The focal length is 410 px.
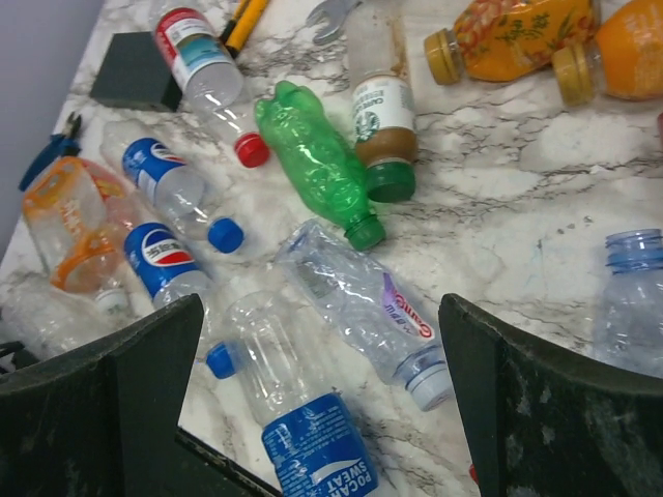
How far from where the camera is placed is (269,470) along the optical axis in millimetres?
344

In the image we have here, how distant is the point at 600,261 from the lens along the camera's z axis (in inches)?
10.71

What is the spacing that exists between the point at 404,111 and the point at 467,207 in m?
0.090

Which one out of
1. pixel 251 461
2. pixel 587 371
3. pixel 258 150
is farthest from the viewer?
pixel 258 150

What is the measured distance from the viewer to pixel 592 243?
0.907 ft

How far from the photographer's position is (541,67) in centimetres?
31.8

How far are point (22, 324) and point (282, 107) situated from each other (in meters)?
0.407

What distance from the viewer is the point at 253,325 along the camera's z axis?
38.1cm

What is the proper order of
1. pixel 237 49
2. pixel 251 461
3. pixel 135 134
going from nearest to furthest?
pixel 251 461, pixel 135 134, pixel 237 49

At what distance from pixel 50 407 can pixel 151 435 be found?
1.74 inches

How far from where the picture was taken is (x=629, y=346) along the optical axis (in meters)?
0.254

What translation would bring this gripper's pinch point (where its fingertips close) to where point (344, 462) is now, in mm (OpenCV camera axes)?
(12, 121, 120)

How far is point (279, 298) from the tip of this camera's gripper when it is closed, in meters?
0.235

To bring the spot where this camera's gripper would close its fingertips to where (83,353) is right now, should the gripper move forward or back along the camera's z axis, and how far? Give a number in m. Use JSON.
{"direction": "back", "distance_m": 0.056}

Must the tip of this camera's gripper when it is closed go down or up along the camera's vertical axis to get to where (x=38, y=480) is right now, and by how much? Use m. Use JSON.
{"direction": "down", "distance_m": 0.020}

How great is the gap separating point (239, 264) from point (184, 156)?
16.7cm

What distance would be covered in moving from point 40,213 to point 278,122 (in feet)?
1.151

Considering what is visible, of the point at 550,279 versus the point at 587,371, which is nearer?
the point at 587,371

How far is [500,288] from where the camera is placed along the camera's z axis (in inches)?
11.65

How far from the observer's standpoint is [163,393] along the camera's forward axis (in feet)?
0.383

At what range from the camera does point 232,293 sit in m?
0.404

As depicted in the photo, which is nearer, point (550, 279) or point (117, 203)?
point (550, 279)

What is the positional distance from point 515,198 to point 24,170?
0.730 metres

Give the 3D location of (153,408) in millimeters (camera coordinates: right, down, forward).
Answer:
(-50, 43, 111)

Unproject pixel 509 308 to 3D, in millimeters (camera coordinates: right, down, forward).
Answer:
(125, 41, 291)

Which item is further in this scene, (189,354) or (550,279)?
(550,279)

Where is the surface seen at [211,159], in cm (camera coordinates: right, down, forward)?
(-13.9, -10.4, 45.8)
